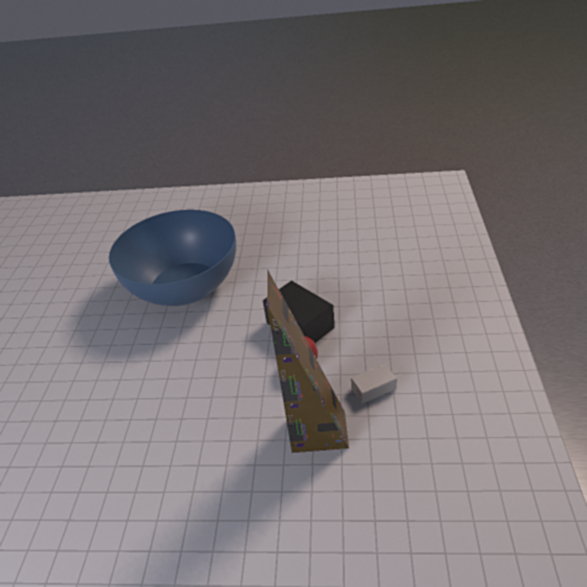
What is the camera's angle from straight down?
About 50°
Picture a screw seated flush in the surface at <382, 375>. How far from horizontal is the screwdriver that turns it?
About 90°
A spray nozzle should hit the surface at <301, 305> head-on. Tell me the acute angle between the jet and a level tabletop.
About 90°
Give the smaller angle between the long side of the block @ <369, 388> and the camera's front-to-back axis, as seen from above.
About 70°
